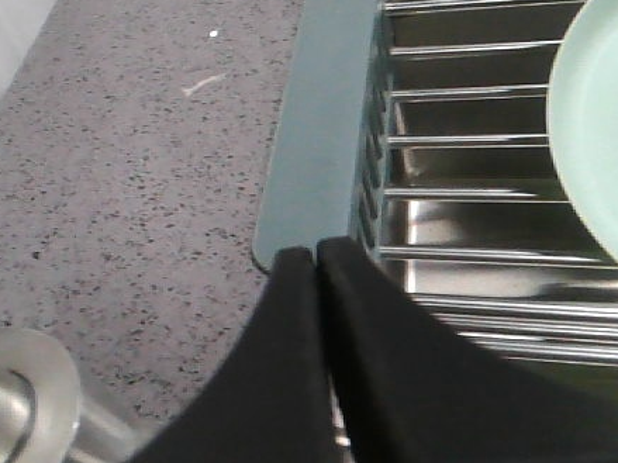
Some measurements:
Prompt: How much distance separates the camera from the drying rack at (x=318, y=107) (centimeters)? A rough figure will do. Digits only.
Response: 28

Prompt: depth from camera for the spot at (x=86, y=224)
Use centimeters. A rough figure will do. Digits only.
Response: 28

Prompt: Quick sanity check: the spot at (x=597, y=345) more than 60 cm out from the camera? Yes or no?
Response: No.

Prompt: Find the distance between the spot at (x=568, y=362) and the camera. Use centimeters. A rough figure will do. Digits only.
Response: 29

